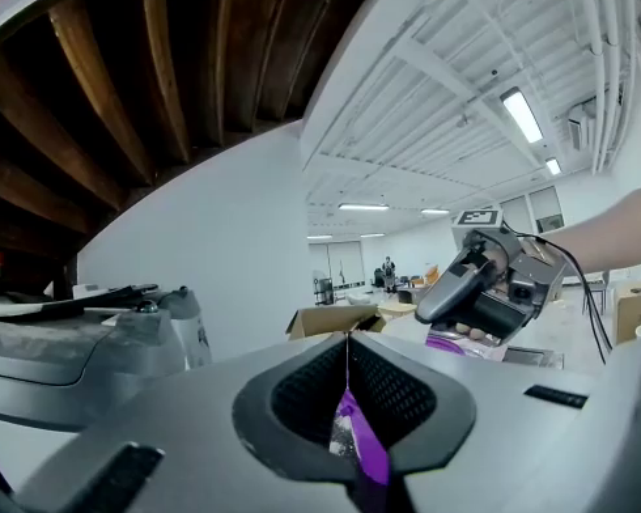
Between the spot at pixel (406, 265) and the spot at pixel (394, 93), the one more in the foreground is the spot at pixel (394, 93).
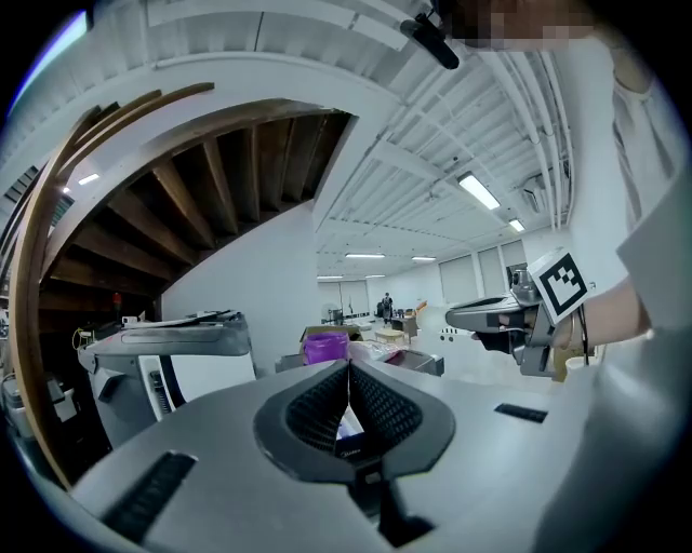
Between the spot at pixel (325, 179) and the spot at pixel (211, 167), the one more in the foreground is the spot at pixel (211, 167).
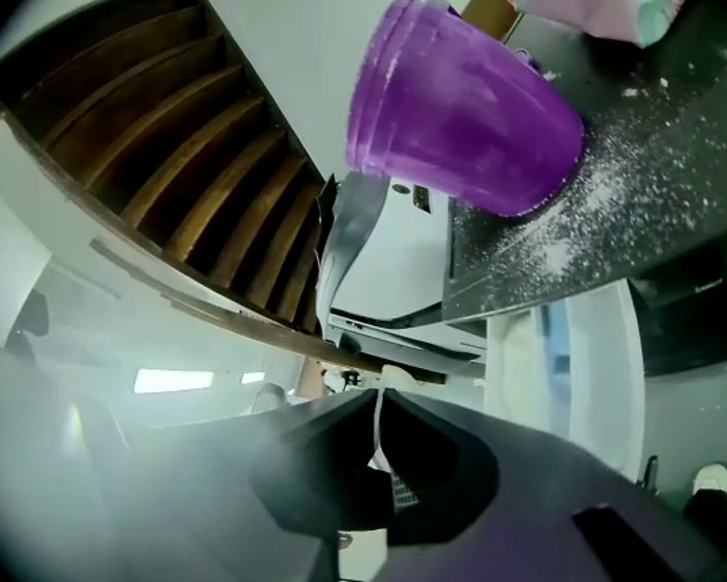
Between the spot at pixel (340, 214) and the spot at pixel (425, 376), the one more in the foreground is the spot at pixel (340, 214).
